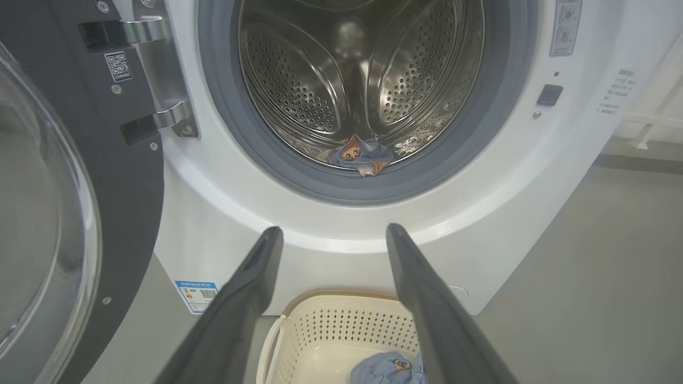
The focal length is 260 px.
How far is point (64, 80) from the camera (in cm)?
15.1
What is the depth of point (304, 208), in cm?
35.8
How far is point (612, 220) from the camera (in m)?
0.808
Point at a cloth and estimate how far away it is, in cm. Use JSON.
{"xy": [364, 155], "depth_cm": 41.8}
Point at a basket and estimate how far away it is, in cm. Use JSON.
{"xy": [340, 326], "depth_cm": 47.1}
